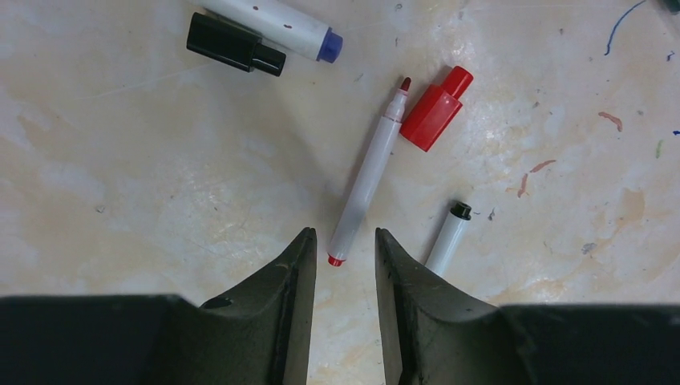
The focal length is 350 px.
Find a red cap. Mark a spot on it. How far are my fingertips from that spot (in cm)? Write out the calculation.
Where the fingertips would meet: at (345, 237), depth ≈ 14.9 cm
Red cap: at (438, 106), depth ≈ 13.4 cm
Ahead = object depth - fingertip depth = 13.4 - 14.9 = -1.5 cm
Right of the fingertips ≈ 3.6 cm
Down from the fingertips ≈ -5.3 cm
Total distance = √(ahead² + right² + down²) = √((-1.5)² + 3.6² + (-5.3)²) = 6.6 cm
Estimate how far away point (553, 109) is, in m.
0.15
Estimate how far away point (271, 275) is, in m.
0.09
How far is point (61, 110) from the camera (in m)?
0.14
